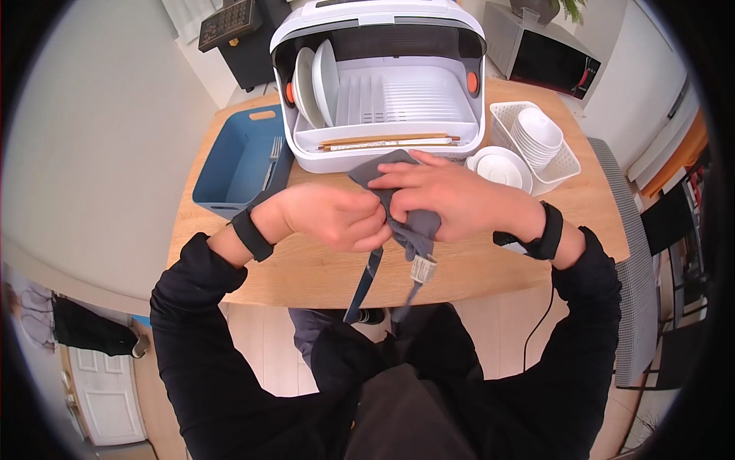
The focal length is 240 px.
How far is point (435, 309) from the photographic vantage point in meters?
0.614

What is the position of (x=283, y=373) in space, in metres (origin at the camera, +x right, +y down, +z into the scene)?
(-0.398, 0.789, 1.014)

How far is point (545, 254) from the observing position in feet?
0.585

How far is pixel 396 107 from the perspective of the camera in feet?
1.561

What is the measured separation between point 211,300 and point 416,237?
0.248 m

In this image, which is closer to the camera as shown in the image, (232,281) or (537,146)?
(232,281)

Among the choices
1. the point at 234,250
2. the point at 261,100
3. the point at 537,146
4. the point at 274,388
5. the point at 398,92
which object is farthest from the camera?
the point at 274,388

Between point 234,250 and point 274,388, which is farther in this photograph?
point 274,388

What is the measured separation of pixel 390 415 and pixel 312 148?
17.79 inches

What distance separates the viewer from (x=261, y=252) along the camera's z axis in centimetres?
24.5

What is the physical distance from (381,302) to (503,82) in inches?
27.23

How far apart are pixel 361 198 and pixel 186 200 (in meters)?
0.543

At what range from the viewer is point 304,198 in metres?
0.243

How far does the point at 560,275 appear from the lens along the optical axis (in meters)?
0.203

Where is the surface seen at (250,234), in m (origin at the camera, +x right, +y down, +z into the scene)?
(-0.118, 0.011, 0.237)

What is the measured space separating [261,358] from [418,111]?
1.305m

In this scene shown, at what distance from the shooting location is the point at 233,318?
1.174m

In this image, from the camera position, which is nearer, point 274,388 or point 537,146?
point 537,146

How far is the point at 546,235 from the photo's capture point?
0.584 ft

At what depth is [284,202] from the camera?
0.249 metres

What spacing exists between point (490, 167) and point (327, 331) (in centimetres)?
55.6

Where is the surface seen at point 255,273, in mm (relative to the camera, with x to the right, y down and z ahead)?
(-197, 94, 411)

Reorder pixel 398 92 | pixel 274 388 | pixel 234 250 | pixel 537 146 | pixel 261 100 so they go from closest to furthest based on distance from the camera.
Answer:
1. pixel 234 250
2. pixel 537 146
3. pixel 398 92
4. pixel 261 100
5. pixel 274 388
